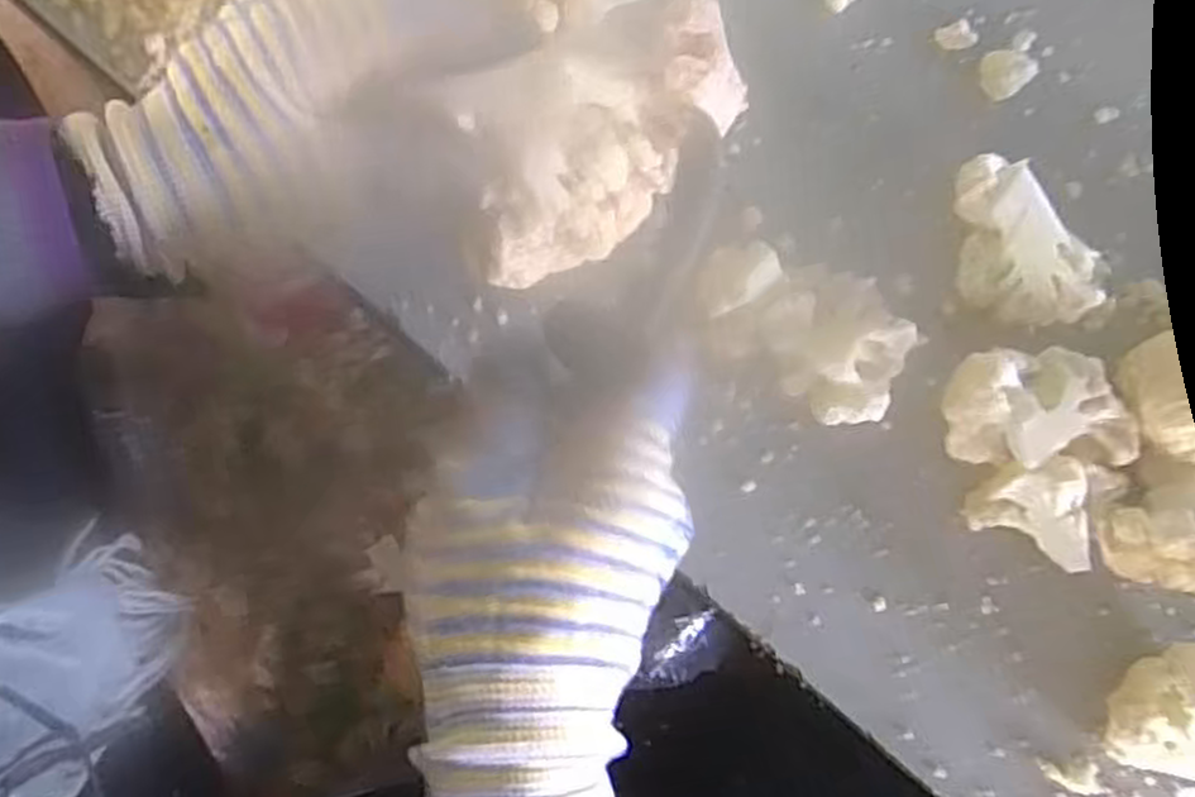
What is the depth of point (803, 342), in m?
0.31
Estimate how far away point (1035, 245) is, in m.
0.32
